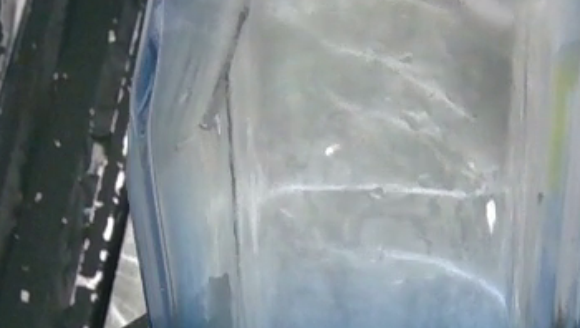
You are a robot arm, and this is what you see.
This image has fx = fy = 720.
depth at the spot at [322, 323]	0.093 m
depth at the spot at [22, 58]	0.340 m
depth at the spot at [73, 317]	0.299 m
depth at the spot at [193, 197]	0.092 m
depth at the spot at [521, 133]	0.083 m
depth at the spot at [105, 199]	0.314 m
